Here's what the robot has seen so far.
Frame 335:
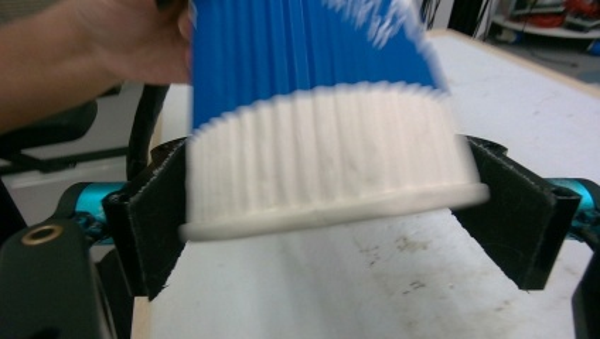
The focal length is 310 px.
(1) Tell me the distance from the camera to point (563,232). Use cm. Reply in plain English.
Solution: The distance from the camera to point (563,232) is 6.6 cm.
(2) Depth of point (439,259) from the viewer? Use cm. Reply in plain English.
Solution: Point (439,259) has a depth from the camera of 20.8 cm.
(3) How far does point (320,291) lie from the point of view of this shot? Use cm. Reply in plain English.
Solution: The range from the camera to point (320,291) is 19.3 cm.
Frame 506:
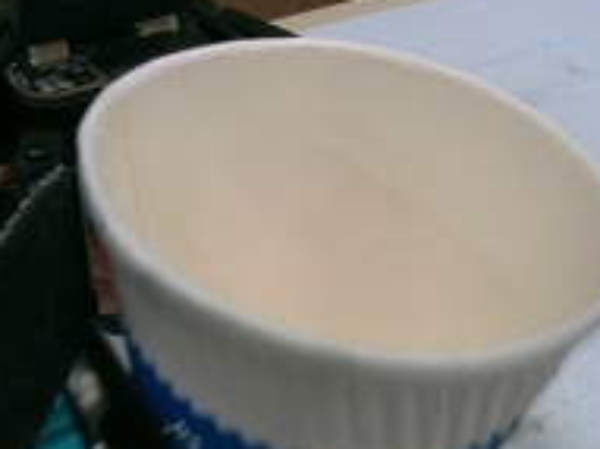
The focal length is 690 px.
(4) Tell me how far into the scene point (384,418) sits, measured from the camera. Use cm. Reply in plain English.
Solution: The picture puts point (384,418) at a depth of 8.3 cm.
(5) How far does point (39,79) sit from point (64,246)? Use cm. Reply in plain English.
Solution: Point (64,246) and point (39,79) sit about 7.4 cm from each other.
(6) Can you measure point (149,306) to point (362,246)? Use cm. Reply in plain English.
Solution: The estimated distance from point (362,246) to point (149,306) is 6.5 cm.
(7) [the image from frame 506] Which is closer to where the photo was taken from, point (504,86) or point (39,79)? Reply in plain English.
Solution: In the comparison between point (504,86) and point (39,79), the closer to the camera is point (39,79).
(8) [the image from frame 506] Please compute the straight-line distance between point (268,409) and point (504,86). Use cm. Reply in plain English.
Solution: Point (504,86) lies at a distance from point (268,409) of about 39.9 cm.
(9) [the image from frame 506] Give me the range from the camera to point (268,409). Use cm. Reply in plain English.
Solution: Measured from the camera, point (268,409) is 8.5 cm away.
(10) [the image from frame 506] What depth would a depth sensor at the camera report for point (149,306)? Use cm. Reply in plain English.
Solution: Point (149,306) has a depth from the camera of 8.7 cm.
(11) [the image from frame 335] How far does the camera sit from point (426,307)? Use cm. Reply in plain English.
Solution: Looking through the camera, point (426,307) is about 18.3 cm away.
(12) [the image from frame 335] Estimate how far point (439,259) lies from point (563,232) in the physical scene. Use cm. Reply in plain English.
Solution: The direct distance between point (563,232) and point (439,259) works out to 15.4 cm.
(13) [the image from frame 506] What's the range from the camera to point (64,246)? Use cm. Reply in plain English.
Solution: The distance between the lens and point (64,246) is 9.1 cm.
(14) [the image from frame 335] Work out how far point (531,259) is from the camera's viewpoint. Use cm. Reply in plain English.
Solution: Seen from the camera, point (531,259) lies at a depth of 7.0 cm.
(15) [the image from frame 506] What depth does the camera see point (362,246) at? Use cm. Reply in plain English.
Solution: In camera coordinates, point (362,246) has a depth of 14.3 cm.
